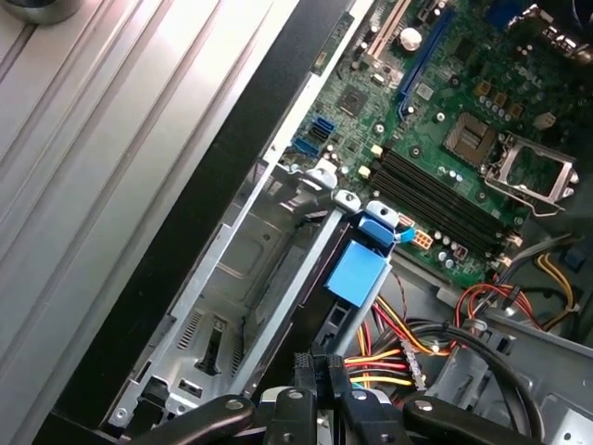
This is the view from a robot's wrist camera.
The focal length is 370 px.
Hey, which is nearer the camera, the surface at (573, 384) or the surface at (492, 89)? Comparing how far the surface at (573, 384) and the surface at (492, 89) are from the camera, the nearer is the surface at (573, 384).
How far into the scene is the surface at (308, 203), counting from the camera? The z-distance from the camera to the surface at (308, 203) is 23.2 cm.
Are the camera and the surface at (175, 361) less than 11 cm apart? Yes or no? No
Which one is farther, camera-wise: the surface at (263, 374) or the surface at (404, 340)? Out of the surface at (263, 374) and the surface at (404, 340), the one further from the camera is the surface at (404, 340).
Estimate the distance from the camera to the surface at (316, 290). The camera depth at the surface at (316, 290) is 17.6 cm.
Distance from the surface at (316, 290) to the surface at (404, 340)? A string stretched from the surface at (404, 340) to the surface at (316, 290) would measure 13.0 cm.
